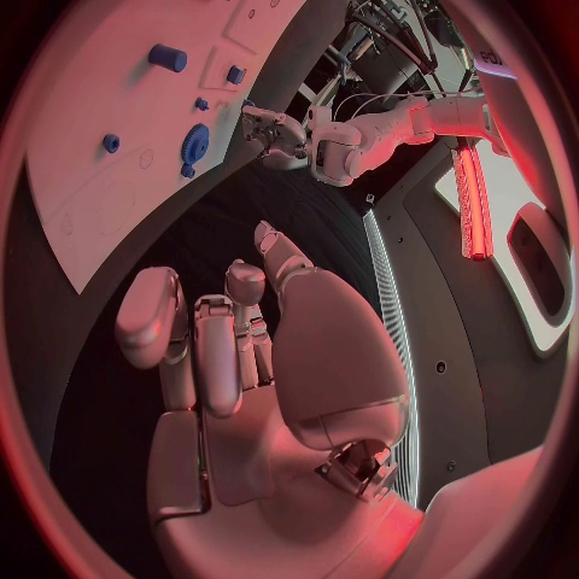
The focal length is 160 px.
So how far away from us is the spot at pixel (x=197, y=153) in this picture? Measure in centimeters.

21.4 centimeters

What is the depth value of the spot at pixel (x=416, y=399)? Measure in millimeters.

932 millimeters

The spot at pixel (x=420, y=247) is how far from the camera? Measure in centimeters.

145.9 centimeters

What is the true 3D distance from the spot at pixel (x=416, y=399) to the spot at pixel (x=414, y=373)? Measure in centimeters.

18.7 centimeters

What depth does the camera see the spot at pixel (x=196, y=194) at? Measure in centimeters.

35.8 centimeters

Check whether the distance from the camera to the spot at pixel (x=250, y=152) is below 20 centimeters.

No

